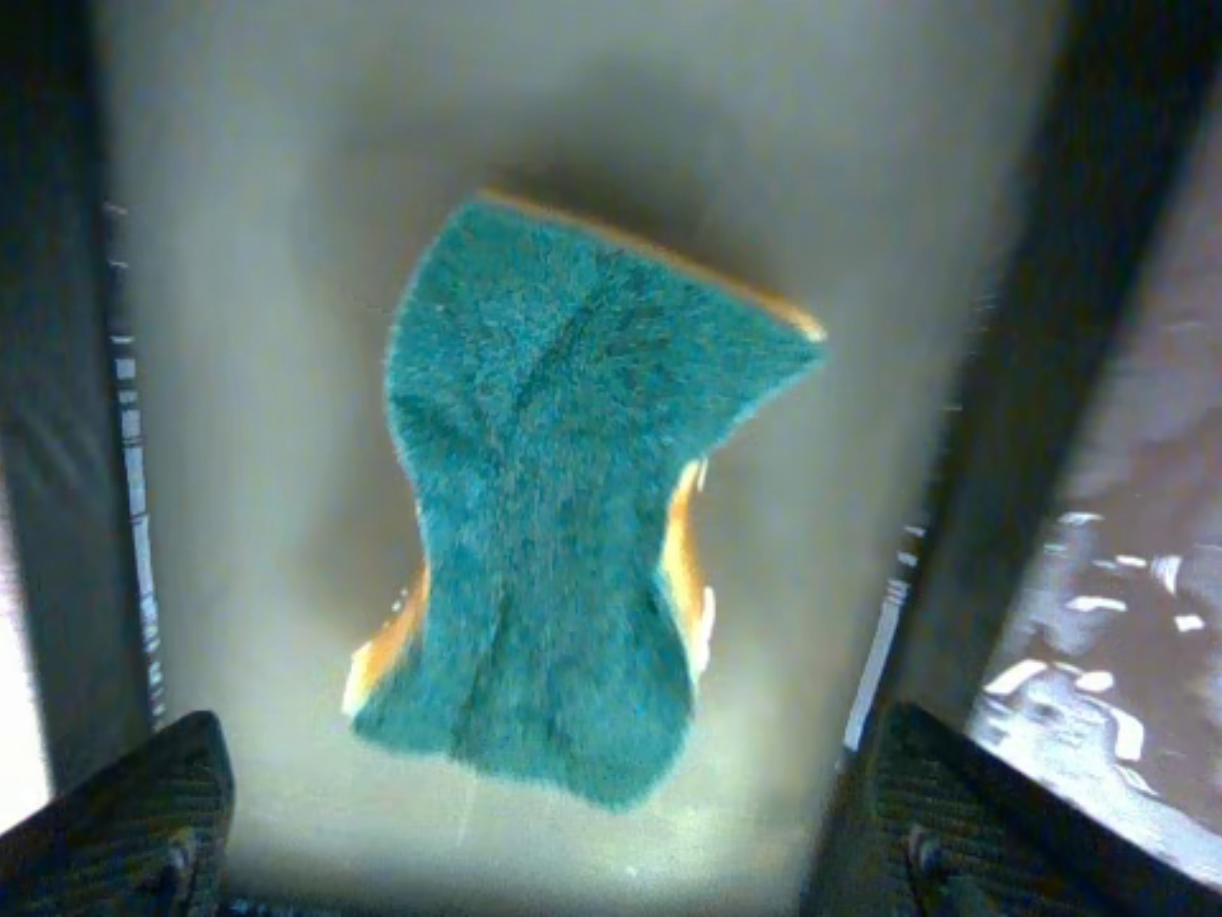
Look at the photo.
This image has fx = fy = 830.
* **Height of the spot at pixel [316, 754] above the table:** 0.000 m.
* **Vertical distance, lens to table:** 0.167 m.
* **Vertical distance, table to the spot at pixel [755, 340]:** 0.024 m.
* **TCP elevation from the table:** 0.091 m.
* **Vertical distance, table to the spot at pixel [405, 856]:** 0.000 m.
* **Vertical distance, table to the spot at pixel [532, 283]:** 0.028 m.
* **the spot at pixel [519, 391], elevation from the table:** 0.028 m.
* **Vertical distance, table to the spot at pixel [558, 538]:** 0.027 m.
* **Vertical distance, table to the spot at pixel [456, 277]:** 0.028 m.
